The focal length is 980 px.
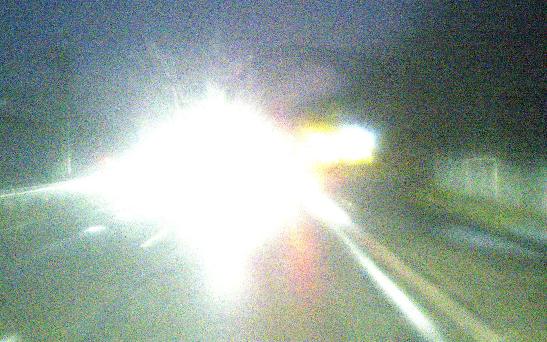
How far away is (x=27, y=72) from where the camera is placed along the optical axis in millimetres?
41161

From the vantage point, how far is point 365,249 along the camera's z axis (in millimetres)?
16206

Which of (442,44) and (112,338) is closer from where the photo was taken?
(112,338)

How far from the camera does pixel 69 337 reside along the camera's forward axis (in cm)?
832

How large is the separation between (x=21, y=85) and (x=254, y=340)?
35.1 meters

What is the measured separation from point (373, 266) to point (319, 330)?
5.02 meters

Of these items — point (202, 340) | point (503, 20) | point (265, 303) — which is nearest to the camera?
point (202, 340)

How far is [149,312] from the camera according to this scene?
979 cm

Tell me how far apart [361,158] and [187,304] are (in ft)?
201

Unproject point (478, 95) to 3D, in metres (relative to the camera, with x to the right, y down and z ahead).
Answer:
(7.02, -2.44, 33.19)

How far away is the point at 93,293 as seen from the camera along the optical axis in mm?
11215

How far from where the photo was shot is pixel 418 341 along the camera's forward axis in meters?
8.01

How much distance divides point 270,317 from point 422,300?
1.73 m

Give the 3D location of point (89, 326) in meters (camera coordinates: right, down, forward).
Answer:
(-1.68, 1.46, 9.05)

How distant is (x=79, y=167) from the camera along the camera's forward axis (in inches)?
1624

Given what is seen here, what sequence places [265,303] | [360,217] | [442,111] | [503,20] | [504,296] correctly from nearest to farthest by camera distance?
[504,296] < [265,303] < [503,20] < [442,111] < [360,217]

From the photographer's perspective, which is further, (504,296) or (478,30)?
(478,30)

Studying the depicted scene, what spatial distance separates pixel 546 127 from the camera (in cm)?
3367

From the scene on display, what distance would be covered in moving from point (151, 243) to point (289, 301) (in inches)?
274

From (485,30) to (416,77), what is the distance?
10.3 ft

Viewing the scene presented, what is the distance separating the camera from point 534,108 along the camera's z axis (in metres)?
34.4

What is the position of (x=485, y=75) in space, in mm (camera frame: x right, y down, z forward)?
(7260, -3089, 33070)

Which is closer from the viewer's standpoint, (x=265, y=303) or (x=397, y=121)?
(x=265, y=303)
